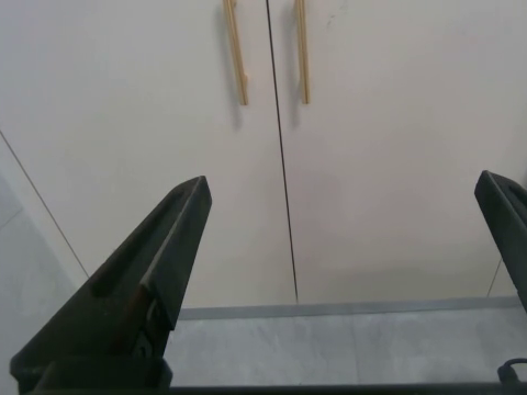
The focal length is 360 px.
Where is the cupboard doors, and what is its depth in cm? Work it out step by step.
Position in the image: (276, 154)
Edge pixels: (17, 154), (280, 154)
Span in pixels = 280 - 17 = 263 px
Physical span ≈ 40.0 cm
Depth = focal length · physical span / span in pixels = 360 · 40.0 / 263 = 54.8 cm
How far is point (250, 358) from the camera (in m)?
0.778
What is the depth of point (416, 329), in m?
0.820
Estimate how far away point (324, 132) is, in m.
0.528
